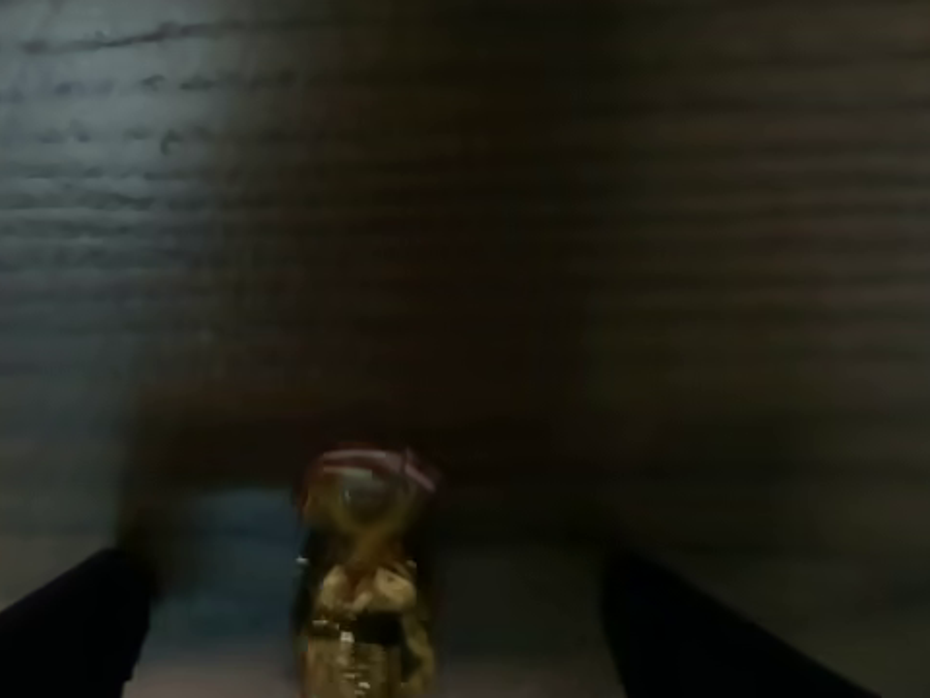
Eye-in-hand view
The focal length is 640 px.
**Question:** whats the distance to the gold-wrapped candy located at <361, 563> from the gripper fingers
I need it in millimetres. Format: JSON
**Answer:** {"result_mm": 12}

